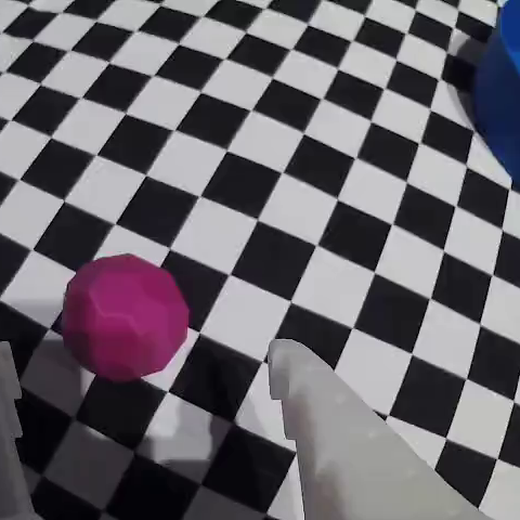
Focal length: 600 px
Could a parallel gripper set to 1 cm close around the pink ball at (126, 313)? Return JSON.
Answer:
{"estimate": false}
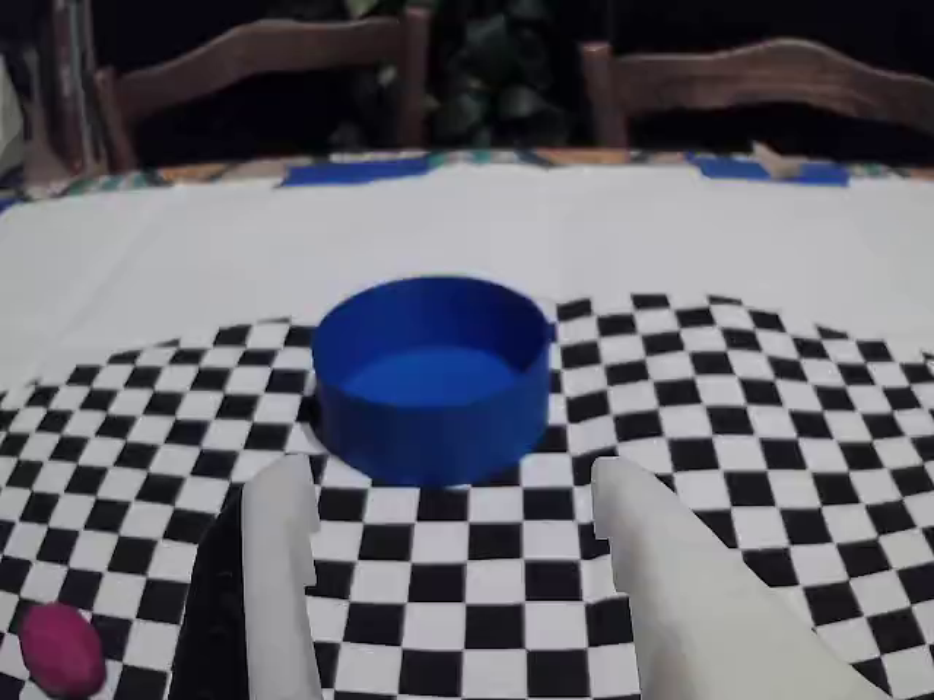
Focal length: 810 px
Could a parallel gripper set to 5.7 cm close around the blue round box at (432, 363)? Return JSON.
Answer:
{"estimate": false}
